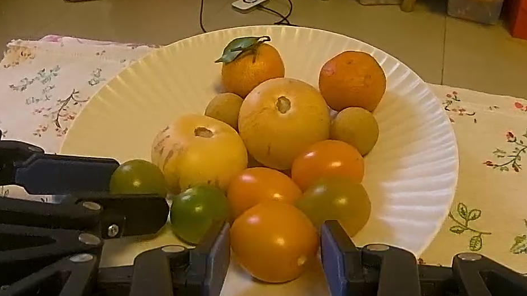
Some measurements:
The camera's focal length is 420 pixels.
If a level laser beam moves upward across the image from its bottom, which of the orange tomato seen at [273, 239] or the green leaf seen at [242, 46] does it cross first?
The orange tomato

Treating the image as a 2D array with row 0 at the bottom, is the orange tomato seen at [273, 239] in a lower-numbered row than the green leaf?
Yes

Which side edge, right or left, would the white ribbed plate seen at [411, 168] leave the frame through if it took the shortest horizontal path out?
Right

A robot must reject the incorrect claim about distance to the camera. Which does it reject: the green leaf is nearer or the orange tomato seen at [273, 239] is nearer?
The green leaf is nearer

